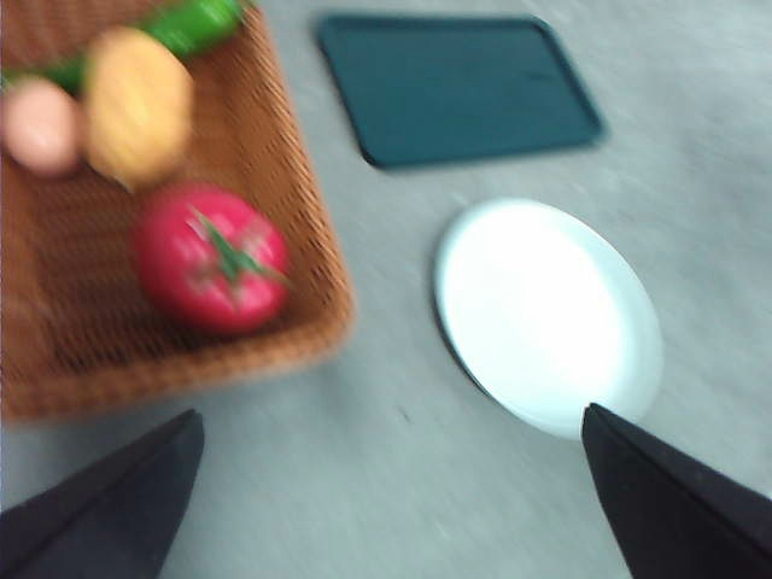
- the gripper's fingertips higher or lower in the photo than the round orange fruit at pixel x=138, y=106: lower
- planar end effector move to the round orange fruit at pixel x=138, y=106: 6 inches left; 2 inches up
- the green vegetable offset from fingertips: 5 inches left; 4 inches up; 12 inches forward
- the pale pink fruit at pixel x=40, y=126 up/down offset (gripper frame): 2 inches up
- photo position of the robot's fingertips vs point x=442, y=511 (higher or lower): higher
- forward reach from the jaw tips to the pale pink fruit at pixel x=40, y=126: 9 inches
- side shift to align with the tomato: 4 inches left
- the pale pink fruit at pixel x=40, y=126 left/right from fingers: 8 inches left
